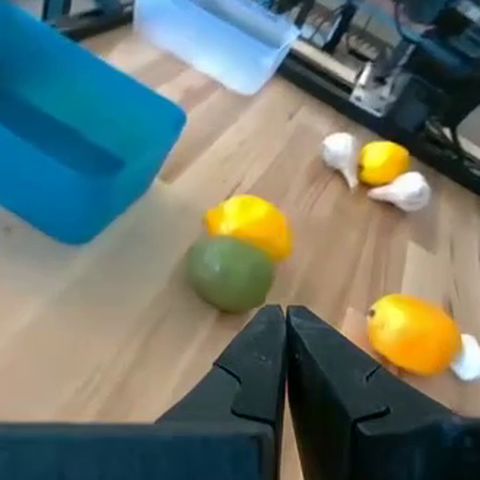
[request] How wide does the yellow fruit at (382, 156) measure?
A. 10 cm B. 5 cm C. 3 cm D. 2 cm
[reply] B.
[request] Find the depth of the yellow toy lemon at (247, 219).
A. 34 cm B. 62 cm
[reply] A.
